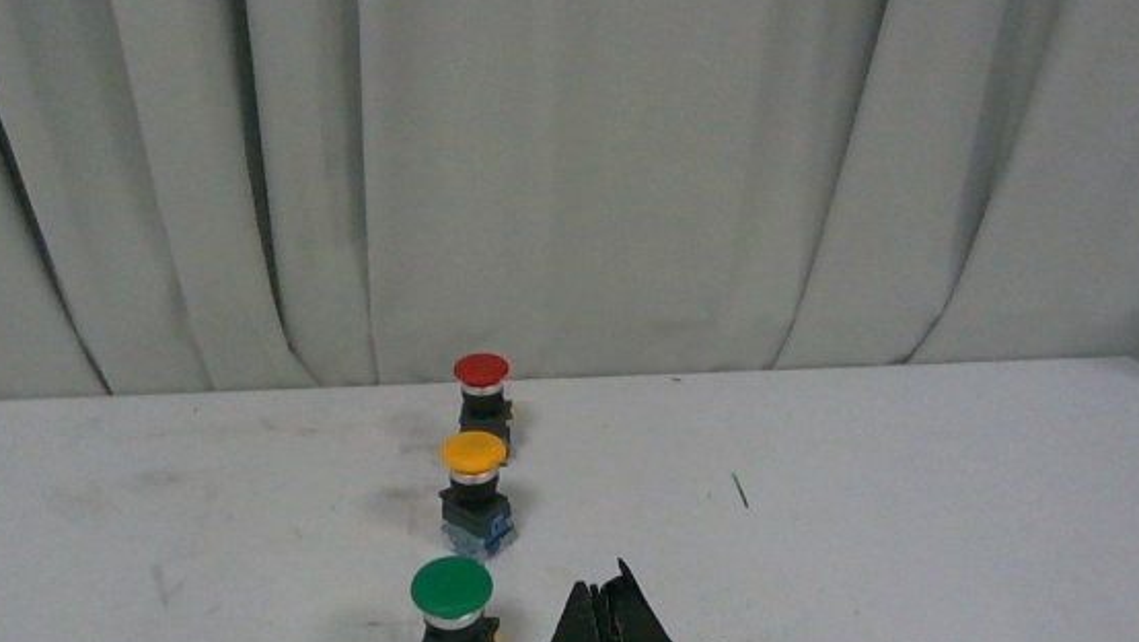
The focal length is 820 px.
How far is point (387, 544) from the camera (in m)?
0.520
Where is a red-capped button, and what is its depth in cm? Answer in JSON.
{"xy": [480, 371], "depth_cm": 55.3}
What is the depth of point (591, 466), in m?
0.584
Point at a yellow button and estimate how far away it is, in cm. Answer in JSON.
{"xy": [473, 453], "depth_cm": 47.1}
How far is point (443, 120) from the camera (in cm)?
54.2
